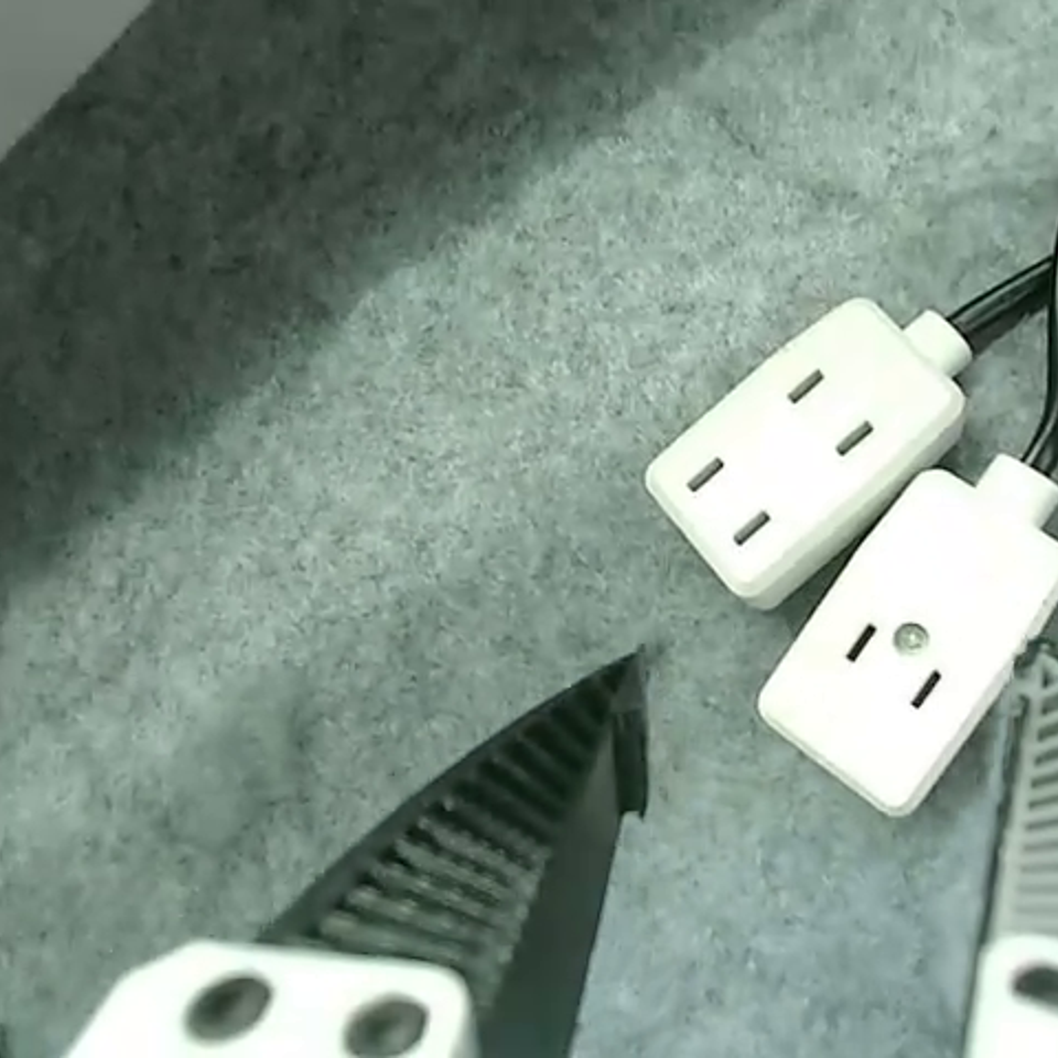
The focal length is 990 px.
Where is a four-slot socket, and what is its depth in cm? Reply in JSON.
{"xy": [807, 448], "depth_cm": 16.0}
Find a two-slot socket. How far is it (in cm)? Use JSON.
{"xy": [918, 640], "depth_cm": 15.6}
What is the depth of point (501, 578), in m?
0.200
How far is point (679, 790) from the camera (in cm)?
18.3
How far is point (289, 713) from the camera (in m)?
0.214
